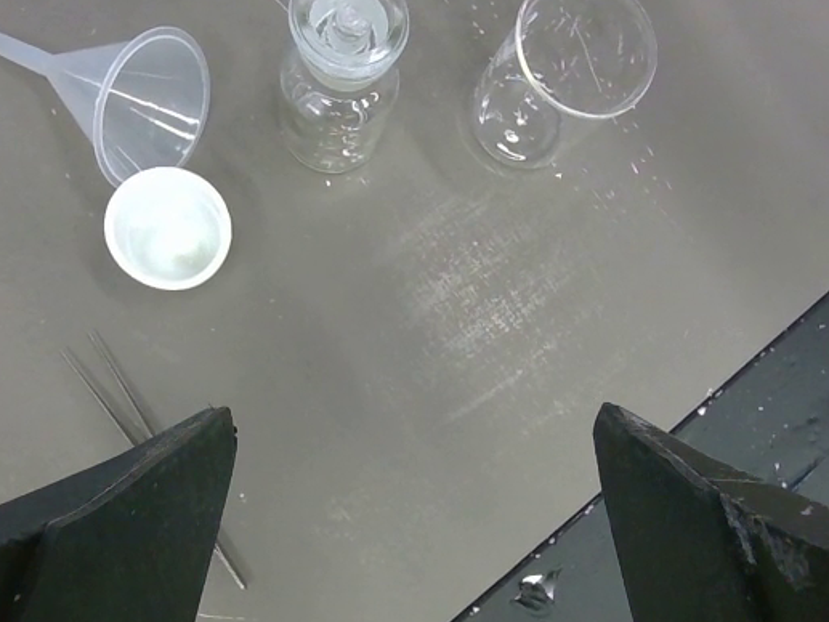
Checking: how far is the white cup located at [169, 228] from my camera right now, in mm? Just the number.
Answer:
240
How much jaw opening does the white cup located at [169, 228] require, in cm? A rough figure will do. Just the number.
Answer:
4
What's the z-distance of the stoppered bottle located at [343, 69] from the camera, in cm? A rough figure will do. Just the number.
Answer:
20
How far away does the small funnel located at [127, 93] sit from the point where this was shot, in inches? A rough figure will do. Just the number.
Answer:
9
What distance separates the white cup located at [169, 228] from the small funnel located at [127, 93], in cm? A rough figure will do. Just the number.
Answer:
5
